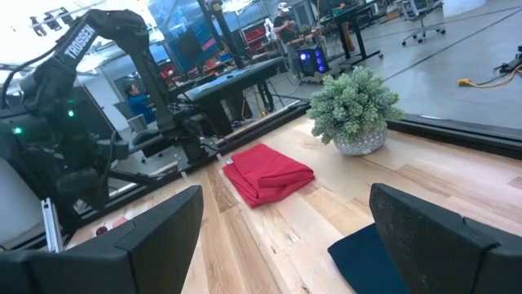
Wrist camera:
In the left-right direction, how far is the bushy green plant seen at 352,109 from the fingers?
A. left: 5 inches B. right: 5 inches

B

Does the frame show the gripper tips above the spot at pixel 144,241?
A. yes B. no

A

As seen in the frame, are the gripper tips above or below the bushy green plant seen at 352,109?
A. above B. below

B

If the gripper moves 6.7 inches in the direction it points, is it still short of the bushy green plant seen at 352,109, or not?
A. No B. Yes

B

